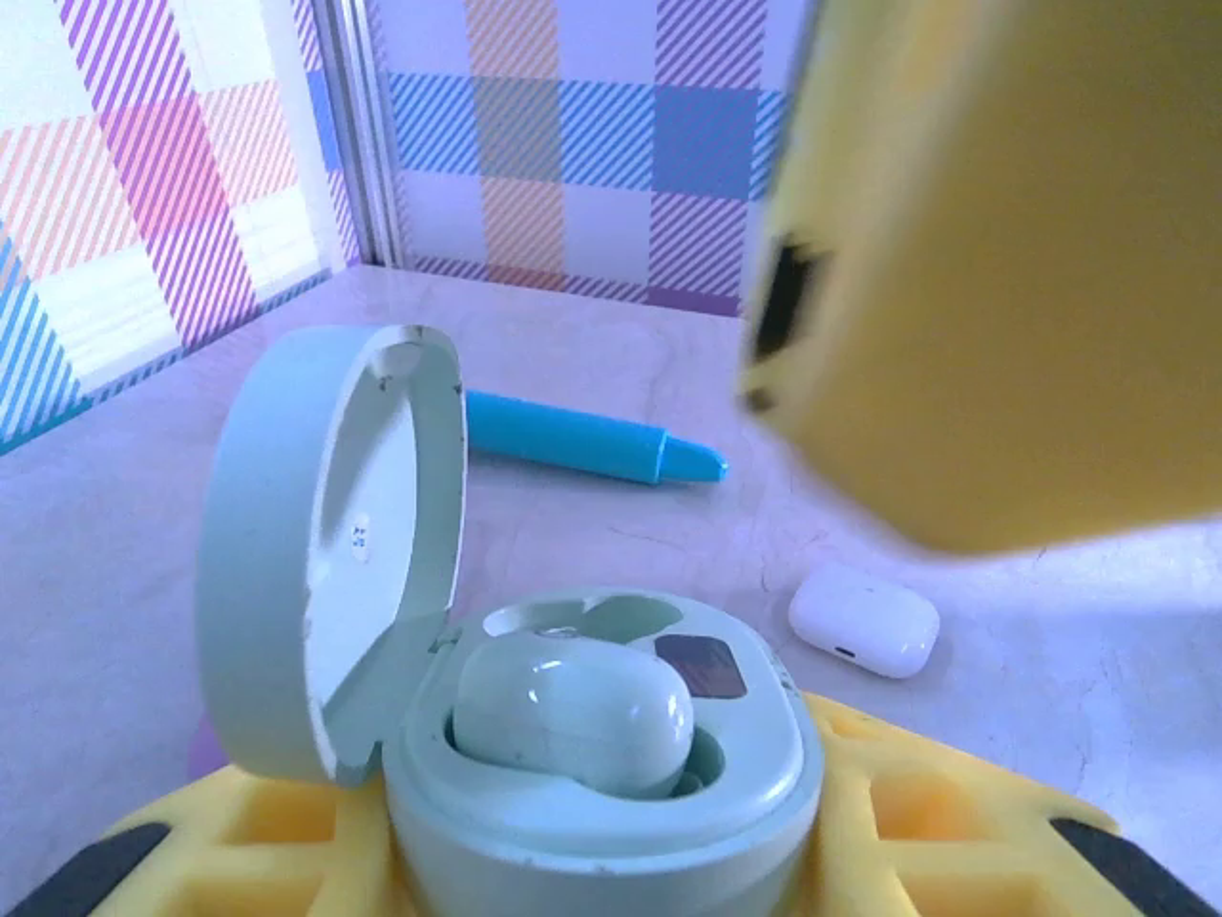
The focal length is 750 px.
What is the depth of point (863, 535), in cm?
39.0
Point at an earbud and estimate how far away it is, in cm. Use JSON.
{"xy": [554, 702], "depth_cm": 6.1}
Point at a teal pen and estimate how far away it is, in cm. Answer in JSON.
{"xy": [531, 430], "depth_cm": 42.6}
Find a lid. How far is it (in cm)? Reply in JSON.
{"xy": [302, 574], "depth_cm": 4.7}
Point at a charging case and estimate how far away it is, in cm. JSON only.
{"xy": [333, 654], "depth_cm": 7.1}
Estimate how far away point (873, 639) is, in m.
0.308
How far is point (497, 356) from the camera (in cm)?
56.5
